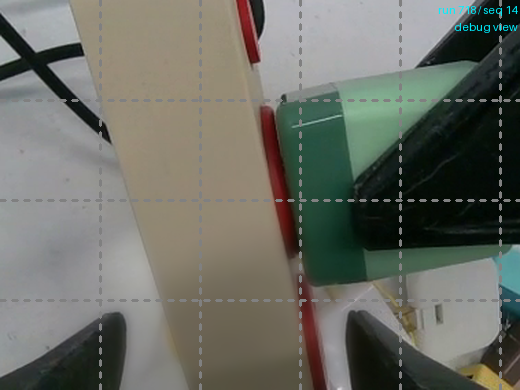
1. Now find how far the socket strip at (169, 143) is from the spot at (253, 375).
0.054 m
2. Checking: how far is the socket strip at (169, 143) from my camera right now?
0.102 m
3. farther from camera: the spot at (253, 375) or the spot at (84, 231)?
The spot at (84, 231)
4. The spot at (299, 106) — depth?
0.104 m
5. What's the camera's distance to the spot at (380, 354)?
0.107 m
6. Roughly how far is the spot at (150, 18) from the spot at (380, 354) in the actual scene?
0.078 m
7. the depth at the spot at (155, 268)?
0.110 m
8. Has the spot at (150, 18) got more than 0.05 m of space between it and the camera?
Yes
